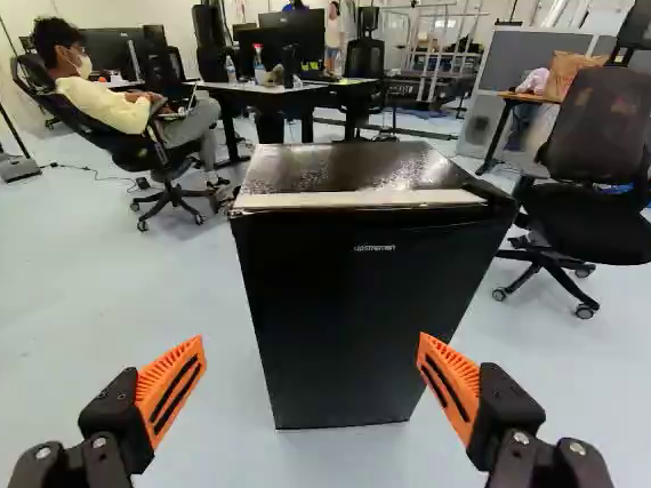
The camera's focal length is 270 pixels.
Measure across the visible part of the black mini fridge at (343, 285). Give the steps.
True span: about 45.1 cm
Endpoints: (245, 288), (478, 281)
Span in the image = sqrt((478 - 245)^2 + (288 - 281)^2) = 233 px
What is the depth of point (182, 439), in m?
0.898
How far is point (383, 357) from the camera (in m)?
0.673
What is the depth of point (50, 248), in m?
1.842
